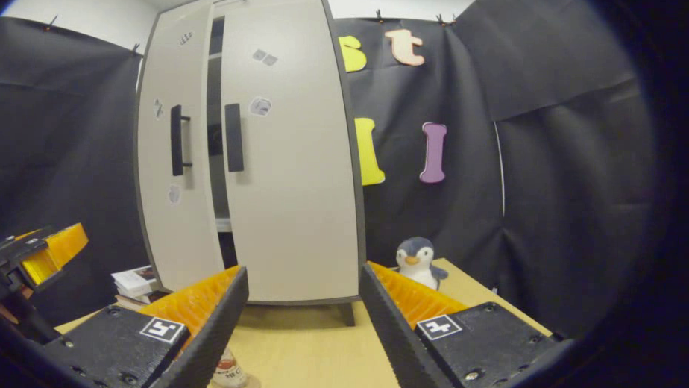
Between point [100, 236] and the cabinet near [247, 147], the one lying at greater depth is point [100, 236].
The depth of point [93, 142] is 60 cm.
The z-distance from the camera to point [343, 292] is 48 cm.
Comparing point [271, 199] and point [381, 186], the more distant object is point [381, 186].
Point [278, 155] is at a depth of 43 cm.
distance from the cabinet near [247, 147] to point [343, 292] is roughly 39 cm
Point [329, 314] has a depth from the camera of 63 cm.
The Euclidean distance from point [271, 199] to point [381, 186] measures 64 cm.
